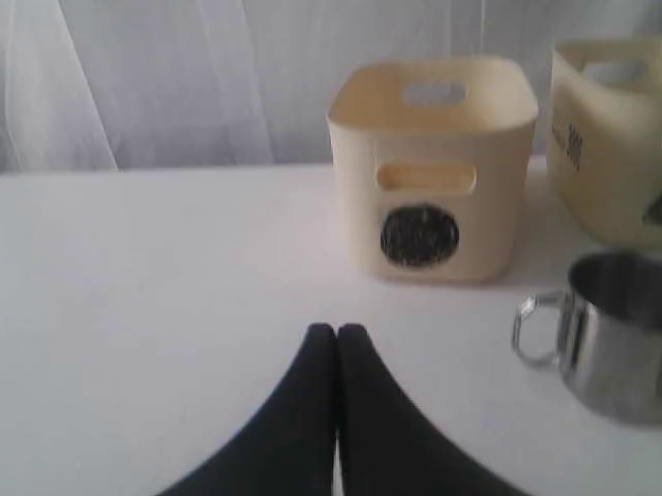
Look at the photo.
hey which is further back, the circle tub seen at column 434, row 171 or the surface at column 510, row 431 The circle tub seen at column 434, row 171.
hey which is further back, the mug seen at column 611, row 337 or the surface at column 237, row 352 The surface at column 237, row 352.
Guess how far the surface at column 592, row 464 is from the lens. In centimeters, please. Approx. 30.2 cm.
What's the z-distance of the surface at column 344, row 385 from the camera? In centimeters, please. Approx. 8.9 cm.
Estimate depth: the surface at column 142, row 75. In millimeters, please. Approx. 781 mm.
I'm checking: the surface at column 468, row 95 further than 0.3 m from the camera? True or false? True.
